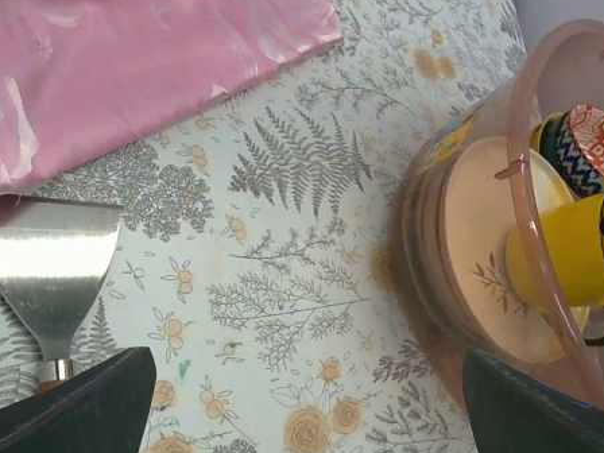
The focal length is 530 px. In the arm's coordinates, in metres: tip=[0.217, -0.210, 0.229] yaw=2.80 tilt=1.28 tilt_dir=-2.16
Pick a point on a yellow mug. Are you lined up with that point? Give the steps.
Yellow mug: pixel (599, 270)
Going straight down, the gripper lands at: (83, 416)
Offset right in the picture: about 0.295 m
Offset up in the picture: about 0.110 m
Picture right, in the arm's axes = (cos(yaw), sin(yaw)) = (cos(2.80), sin(2.80)) = (-0.942, 0.335)
Picture up, in the arm's axes = (-sin(yaw), cos(yaw)) = (-0.335, -0.942)
Move = offset right * picture right + offset up * picture up = 0.295 * (-0.942, 0.335) + 0.110 * (-0.335, -0.942) = (-0.315, -0.005) m
New position = tip + move = (0.217, -0.210) + (-0.315, -0.005) = (-0.098, -0.215) m
Length of the move = sqrt((-0.315)^2 + (-0.005)^2) = 0.315 m
Lined up (within 0.02 m)? 0.315 >= 0.02, so no
